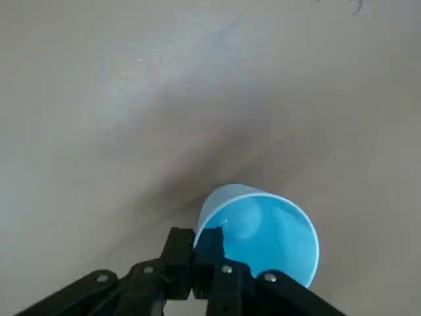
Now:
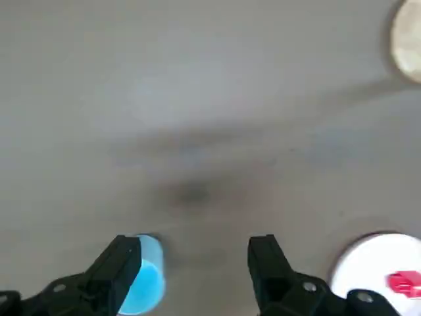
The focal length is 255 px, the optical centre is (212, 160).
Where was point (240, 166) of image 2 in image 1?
[308, 36]
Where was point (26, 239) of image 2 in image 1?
[44, 269]
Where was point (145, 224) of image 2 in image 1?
[196, 185]
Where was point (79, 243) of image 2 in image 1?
[118, 248]
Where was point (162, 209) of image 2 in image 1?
[214, 153]
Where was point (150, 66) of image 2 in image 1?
out of view
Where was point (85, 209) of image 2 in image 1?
[101, 196]
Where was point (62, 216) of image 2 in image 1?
[76, 220]
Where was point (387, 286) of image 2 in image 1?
out of view
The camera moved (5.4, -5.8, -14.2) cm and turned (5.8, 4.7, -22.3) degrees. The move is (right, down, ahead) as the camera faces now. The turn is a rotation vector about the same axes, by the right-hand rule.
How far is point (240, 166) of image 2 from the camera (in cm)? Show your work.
Same point in image 1: (308, 36)
Lens distortion: small
Without the rotation = (308, 36) rotated by (-5.8, -4.7, 22.3) degrees = (314, 107)
Shift in x = 314 - 240 = 74 px
Pixels from centre = 314 - 212 = 102 px
Depth = (focal length * move right - pixels from centre * move ahead) / shift = (255 * 5.4 - 102 * (-14.2)) / 74 = (1377 - (-1448.4)) / 74 = 2825.4 / 74 = 38.2 cm
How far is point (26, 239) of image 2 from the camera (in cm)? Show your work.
Same point in image 1: (44, 269)
Lens distortion: small
Without the rotation = (44, 269) rotated by (-5.8, -4.7, 22.3) degrees = (-33, 223)
Shift in x = -33 - 26 = -59 px
Pixels from centre = -33 - 212 = -245 px
Depth = (focal length * move right - pixels from centre * move ahead) / shift = (255 * 5.4 - (-245) * (-14.2)) / (-59) = (1377 - 3479) / (-59) = -2102 / (-59) = 35.6 cm
